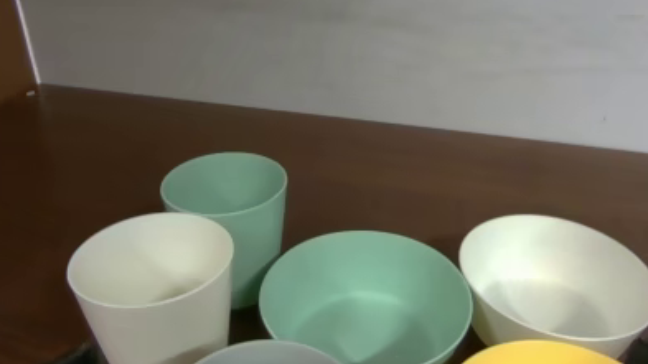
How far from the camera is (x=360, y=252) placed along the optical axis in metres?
0.36

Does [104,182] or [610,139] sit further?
[610,139]

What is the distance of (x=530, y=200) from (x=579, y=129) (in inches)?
6.11

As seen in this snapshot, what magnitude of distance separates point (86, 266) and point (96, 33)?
49.7 cm

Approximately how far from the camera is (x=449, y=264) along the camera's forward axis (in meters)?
0.32

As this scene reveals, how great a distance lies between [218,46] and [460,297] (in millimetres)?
465

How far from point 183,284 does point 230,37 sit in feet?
1.30

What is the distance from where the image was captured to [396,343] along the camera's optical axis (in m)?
0.33

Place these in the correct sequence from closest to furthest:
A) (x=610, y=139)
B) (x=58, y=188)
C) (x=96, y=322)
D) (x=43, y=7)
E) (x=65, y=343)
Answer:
(x=96, y=322) < (x=65, y=343) < (x=58, y=188) < (x=610, y=139) < (x=43, y=7)

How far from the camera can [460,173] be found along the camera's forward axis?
52.8 centimetres

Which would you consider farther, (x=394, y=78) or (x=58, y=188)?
(x=394, y=78)

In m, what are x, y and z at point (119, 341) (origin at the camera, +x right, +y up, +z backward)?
(-0.097, -0.076, -0.265)

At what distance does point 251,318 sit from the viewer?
1.164 feet

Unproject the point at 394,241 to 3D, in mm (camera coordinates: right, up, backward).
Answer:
(47, -39, -350)

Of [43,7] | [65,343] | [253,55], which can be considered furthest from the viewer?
[43,7]

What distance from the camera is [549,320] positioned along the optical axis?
13.74 inches

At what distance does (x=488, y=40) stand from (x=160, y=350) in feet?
1.50

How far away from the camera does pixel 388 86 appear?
618 millimetres

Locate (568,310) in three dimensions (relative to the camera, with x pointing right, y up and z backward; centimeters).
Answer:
(16.8, -8.9, -35.4)

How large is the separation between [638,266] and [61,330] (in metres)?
0.37

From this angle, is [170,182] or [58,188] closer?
[170,182]

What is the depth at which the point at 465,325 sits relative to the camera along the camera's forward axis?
0.900ft

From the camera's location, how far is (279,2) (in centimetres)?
60.8
